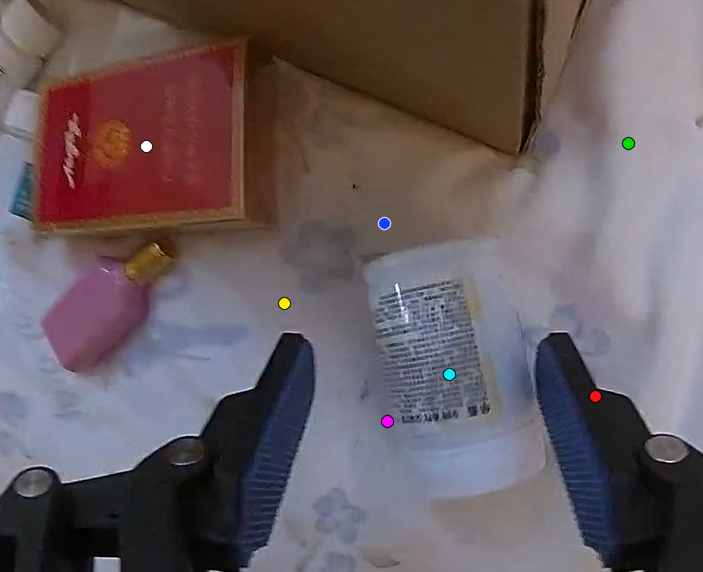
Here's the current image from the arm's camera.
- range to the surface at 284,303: 16.0 centimetres
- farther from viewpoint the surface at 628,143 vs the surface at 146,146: the surface at 146,146
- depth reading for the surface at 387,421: 15.0 centimetres
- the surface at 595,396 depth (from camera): 8.8 centimetres
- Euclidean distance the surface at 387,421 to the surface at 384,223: 5.6 centimetres
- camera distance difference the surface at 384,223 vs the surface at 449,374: 3.3 centimetres
